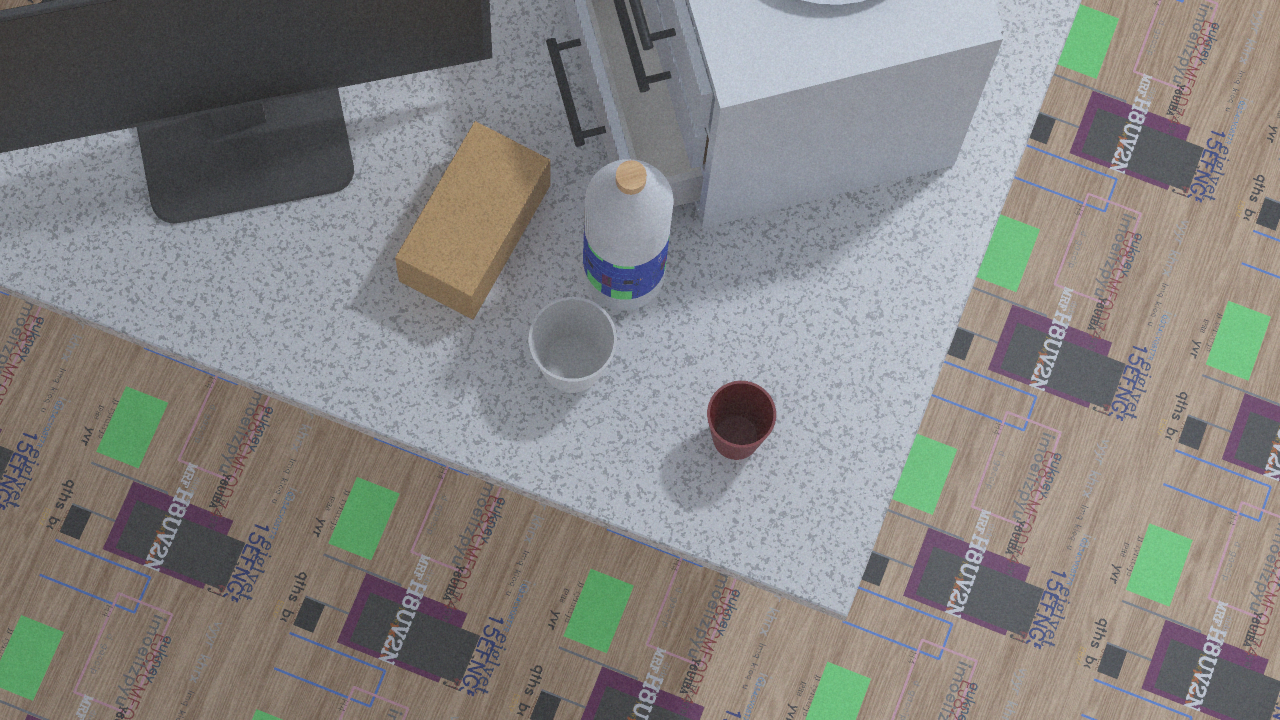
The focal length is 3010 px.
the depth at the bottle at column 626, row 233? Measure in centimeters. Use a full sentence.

The distance from the camera to the bottle at column 626, row 233 is 297 cm.

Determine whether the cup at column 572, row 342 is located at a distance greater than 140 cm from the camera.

Yep.

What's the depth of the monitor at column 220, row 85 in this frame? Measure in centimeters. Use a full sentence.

The distance from the camera to the monitor at column 220, row 85 is 308 cm.

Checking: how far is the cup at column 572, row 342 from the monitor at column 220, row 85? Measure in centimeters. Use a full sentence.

Measured in 3D, the distance from the cup at column 572, row 342 to the monitor at column 220, row 85 is 46 cm.

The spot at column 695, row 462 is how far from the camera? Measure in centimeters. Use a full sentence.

The camera is separated from the spot at column 695, row 462 by 316 cm.

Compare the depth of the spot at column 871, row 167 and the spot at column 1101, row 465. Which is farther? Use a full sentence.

Checking the spot at column 871, row 167 against the spot at column 1101, row 465, the farther from the camera turns out to be the spot at column 1101, row 465.

